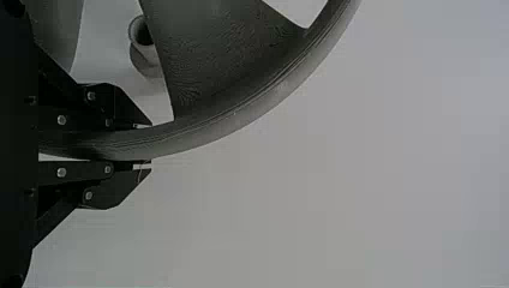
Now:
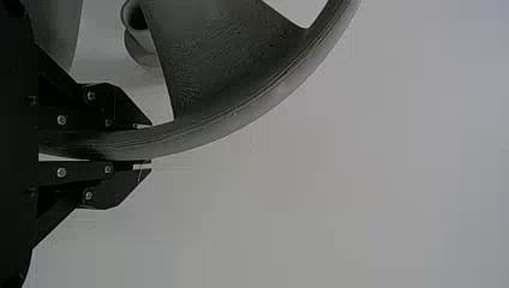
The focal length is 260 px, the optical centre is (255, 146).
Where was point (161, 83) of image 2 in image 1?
[163, 91]
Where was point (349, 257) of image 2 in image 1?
[340, 256]
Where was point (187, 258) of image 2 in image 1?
[186, 258]
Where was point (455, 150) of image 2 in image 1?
[438, 156]
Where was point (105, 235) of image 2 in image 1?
[107, 236]
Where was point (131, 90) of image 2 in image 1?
[134, 96]
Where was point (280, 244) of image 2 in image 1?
[274, 244]
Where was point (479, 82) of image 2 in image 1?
[459, 92]
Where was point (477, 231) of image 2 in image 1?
[459, 231]
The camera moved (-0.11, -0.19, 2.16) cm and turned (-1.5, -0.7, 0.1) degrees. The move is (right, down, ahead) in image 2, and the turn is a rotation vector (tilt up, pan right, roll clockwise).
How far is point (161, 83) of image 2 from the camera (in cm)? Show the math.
In image 1: (163, 91)
Lens distortion: small
Without the rotation = (163, 91) rotated by (1.5, 0.7, -0.1) degrees = (166, 84)
Disparity in x = 166 − 161 = 5 px, too small to triangulate
Estimated depth ≈ 34.0 cm
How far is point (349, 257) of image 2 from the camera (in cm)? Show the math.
In image 1: (340, 256)
Lens distortion: small
Without the rotation = (340, 256) rotated by (1.5, 0.7, -0.1) degrees = (343, 248)
Disparity in y = 248 − 257 = -9 px, too small to triangulate
Estimated depth ≈ 33.1 cm
